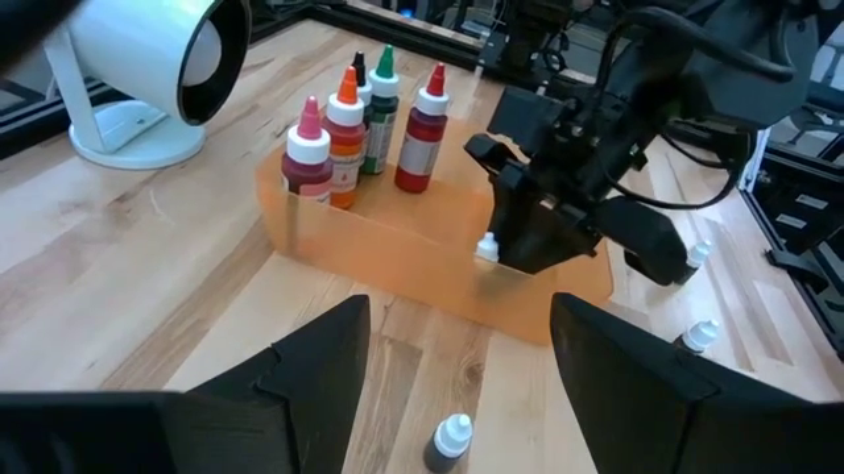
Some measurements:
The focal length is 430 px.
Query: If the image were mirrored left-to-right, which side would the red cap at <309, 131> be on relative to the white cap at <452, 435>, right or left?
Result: right
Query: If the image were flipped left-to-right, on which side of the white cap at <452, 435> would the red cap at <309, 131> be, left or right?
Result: right
